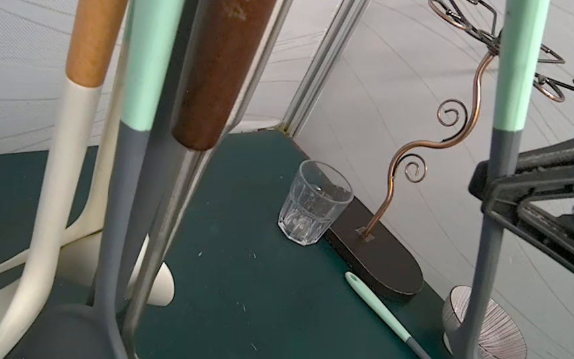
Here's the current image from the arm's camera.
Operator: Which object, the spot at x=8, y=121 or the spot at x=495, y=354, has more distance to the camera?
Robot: Out of the spot at x=8, y=121 and the spot at x=495, y=354, the one further from the camera is the spot at x=495, y=354.
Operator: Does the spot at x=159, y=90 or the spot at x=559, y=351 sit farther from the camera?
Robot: Comparing the spot at x=559, y=351 and the spot at x=159, y=90, the more distant object is the spot at x=559, y=351.
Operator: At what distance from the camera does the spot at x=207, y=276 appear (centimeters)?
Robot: The distance between the lens and the spot at x=207, y=276 is 50 cm.
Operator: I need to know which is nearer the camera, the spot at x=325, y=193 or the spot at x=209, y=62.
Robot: Comparing the spot at x=325, y=193 with the spot at x=209, y=62, the nearer to the camera is the spot at x=209, y=62.
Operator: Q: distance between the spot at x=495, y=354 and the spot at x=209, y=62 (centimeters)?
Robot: The distance separating the spot at x=495, y=354 and the spot at x=209, y=62 is roughly 60 cm.
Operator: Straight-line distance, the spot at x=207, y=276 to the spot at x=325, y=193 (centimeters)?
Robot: The segment joining the spot at x=207, y=276 and the spot at x=325, y=193 has a length of 21 cm.
